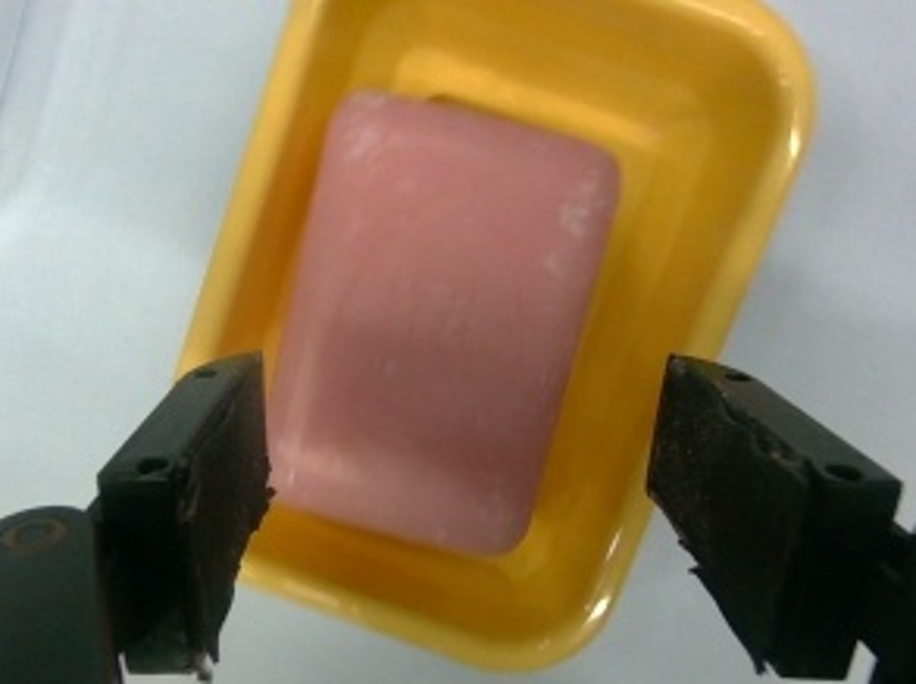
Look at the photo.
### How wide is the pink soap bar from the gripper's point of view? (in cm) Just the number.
5.0

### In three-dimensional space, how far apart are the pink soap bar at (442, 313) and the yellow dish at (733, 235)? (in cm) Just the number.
5.3

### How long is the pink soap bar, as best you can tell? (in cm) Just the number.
7.6

